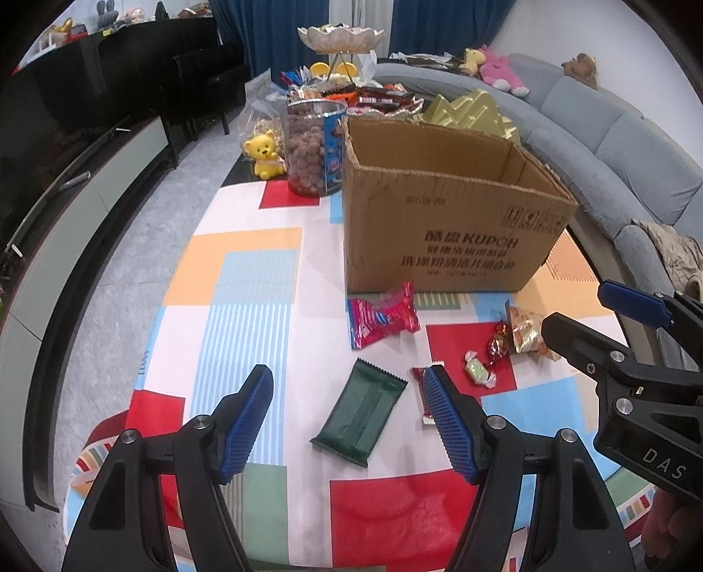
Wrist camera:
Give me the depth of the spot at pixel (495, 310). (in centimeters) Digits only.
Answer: 29.4
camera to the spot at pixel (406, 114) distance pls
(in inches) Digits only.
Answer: 15.8
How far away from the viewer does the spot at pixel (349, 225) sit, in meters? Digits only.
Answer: 0.223
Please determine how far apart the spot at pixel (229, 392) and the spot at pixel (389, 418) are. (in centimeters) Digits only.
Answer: 15.5
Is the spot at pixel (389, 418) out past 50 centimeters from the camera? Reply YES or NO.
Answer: NO
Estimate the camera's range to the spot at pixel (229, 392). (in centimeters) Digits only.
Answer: 23.5
